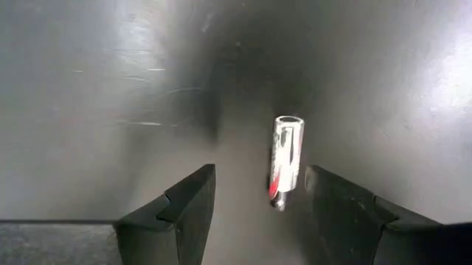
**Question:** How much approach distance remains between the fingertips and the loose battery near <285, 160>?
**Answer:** 22mm

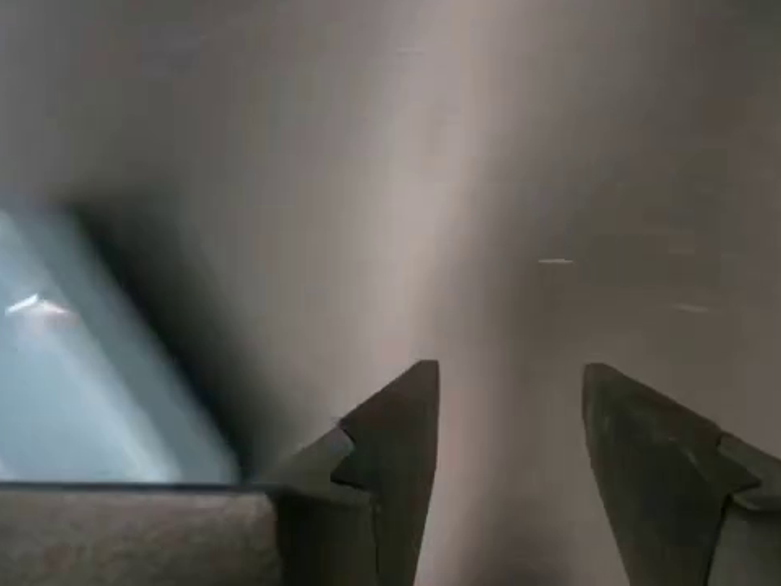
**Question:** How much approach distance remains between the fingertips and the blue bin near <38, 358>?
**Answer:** 142mm

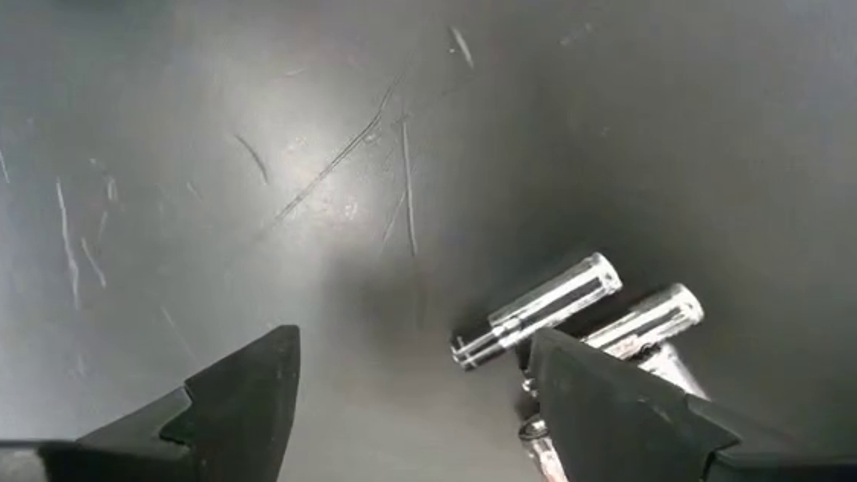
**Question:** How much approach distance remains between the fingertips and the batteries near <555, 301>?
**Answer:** 17mm

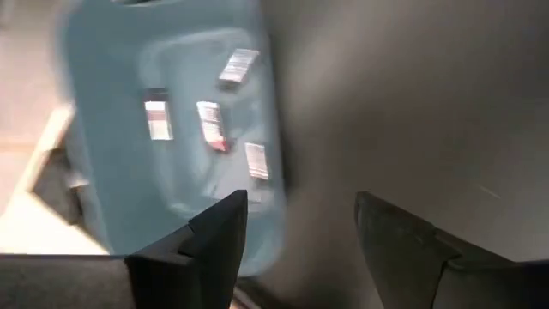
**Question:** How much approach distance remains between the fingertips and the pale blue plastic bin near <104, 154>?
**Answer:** 124mm

